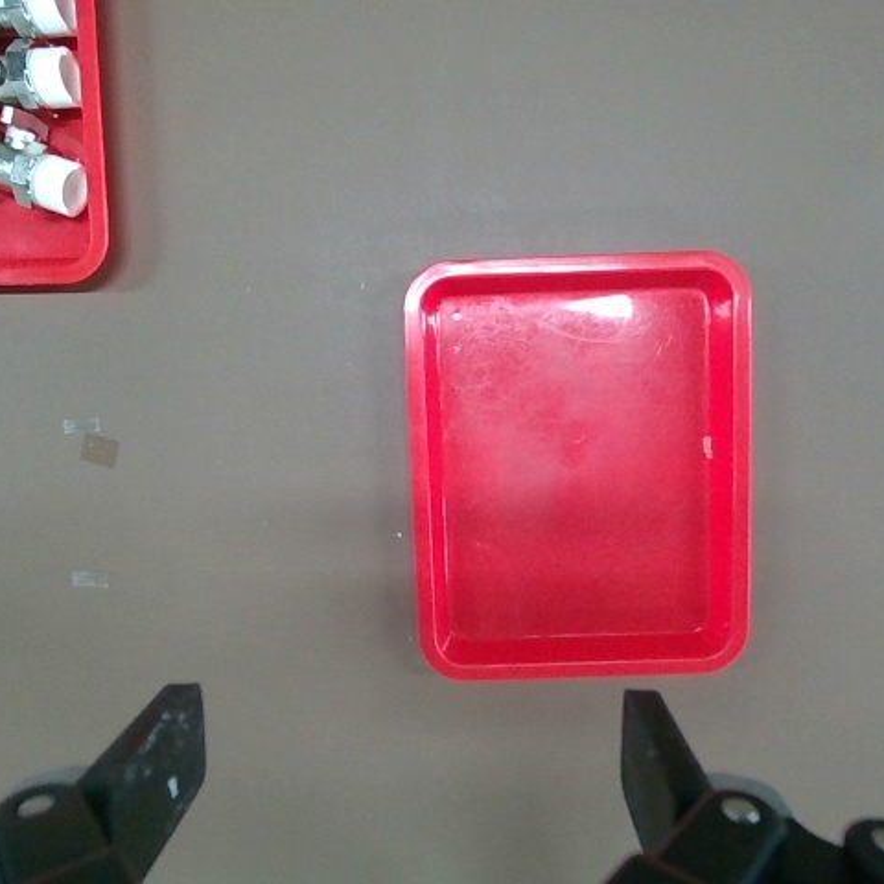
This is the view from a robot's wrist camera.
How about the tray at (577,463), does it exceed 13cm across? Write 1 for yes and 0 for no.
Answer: 1
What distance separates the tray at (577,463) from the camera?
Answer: 584mm
